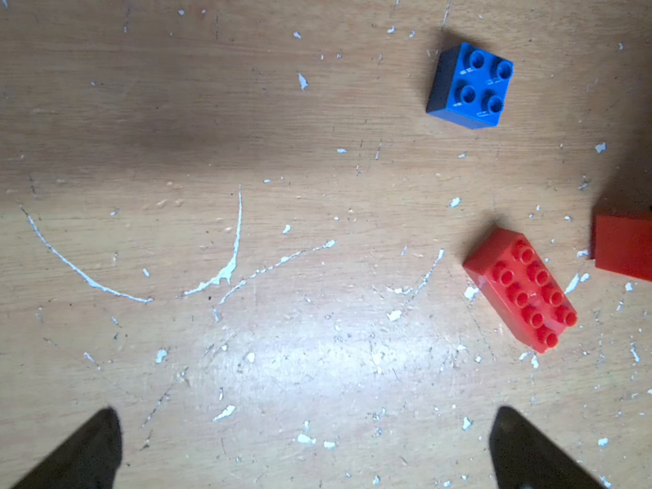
Please estimate how far the loose red-orange long brick near (521, 288) lies ahead of the gripper tips along its pointing axis. The approach depth from the fingertips to the loose red-orange long brick near (521, 288) is about 10.7 cm.
